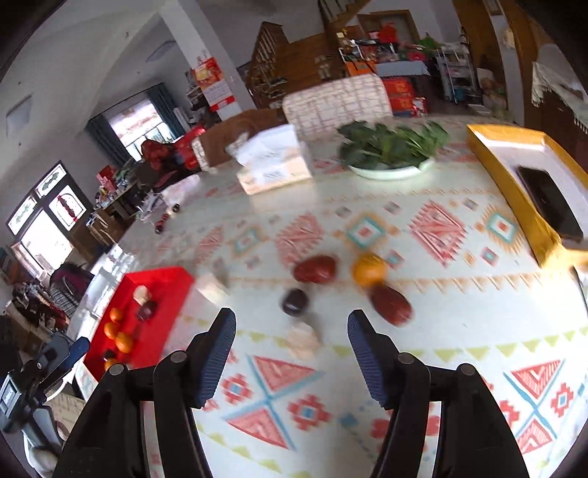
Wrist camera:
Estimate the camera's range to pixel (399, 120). About 487 mm.
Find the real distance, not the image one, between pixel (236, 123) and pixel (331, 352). About 976 mm.
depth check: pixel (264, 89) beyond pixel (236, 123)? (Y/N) Y.
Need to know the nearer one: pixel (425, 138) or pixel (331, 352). Pixel (331, 352).
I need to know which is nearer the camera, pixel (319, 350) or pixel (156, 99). Pixel (319, 350).
